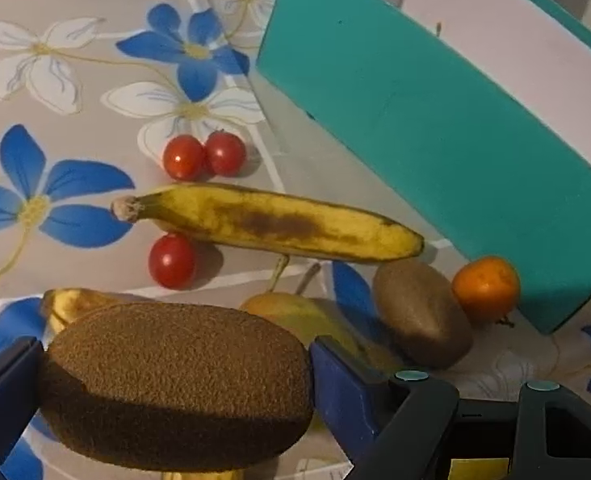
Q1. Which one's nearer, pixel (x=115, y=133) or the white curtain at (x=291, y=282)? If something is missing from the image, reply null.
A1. null

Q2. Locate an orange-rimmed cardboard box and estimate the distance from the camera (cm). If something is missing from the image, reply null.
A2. null

Q3. Let me check the distance from pixel (x=542, y=350) to pixel (x=513, y=266). Measure in cm. Leave out the unit.
A3. 5.8

